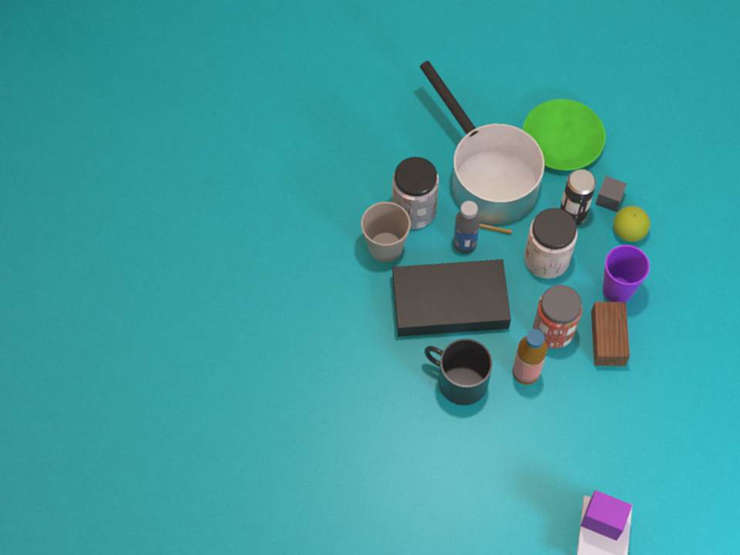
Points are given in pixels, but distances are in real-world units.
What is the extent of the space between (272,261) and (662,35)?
0.940 m

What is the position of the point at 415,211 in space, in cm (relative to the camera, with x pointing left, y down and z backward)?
(-8.4, -12.3, -243.0)

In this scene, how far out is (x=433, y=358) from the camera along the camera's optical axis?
2353mm

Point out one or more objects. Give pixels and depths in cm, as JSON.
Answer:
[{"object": "bottle", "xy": [529, 358], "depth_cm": 225.5}]

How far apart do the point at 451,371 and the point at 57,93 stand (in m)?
0.987

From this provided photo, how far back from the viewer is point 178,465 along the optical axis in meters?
2.304

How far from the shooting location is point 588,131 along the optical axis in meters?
2.580

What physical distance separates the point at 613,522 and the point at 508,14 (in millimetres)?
1121

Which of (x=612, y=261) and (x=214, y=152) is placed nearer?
(x=612, y=261)

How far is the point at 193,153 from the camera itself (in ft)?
8.453

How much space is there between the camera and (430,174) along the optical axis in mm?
2389

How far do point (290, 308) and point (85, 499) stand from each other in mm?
503

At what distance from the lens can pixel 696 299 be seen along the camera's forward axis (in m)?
2.432

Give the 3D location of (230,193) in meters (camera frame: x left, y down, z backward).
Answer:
(0.271, -0.163, -2.537)

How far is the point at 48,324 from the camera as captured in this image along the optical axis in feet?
7.945

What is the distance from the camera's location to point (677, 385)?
2.360m

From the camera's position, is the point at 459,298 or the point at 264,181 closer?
the point at 459,298

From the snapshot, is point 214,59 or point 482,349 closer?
point 482,349
